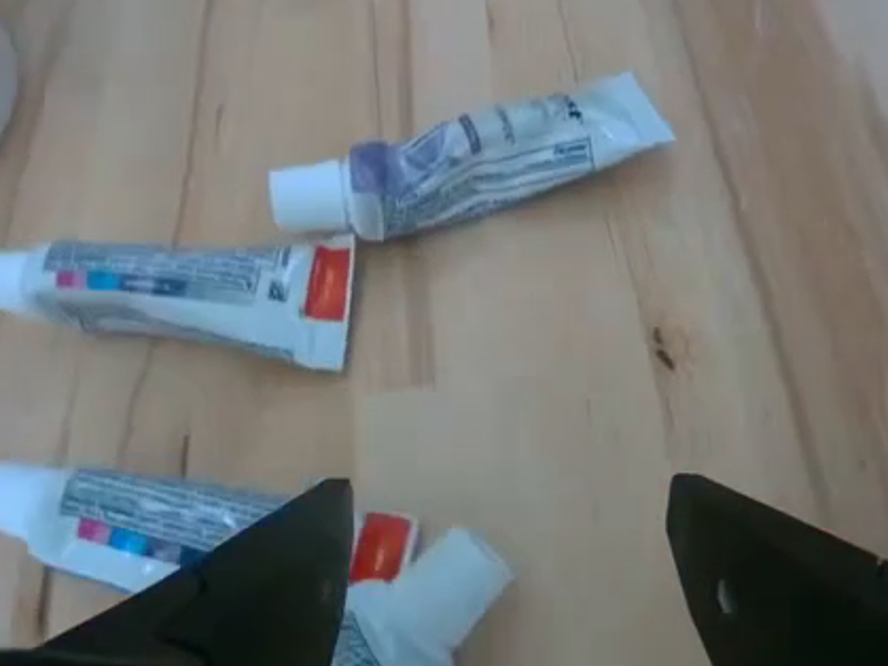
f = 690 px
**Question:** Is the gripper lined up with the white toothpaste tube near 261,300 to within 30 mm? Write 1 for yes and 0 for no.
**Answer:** 0

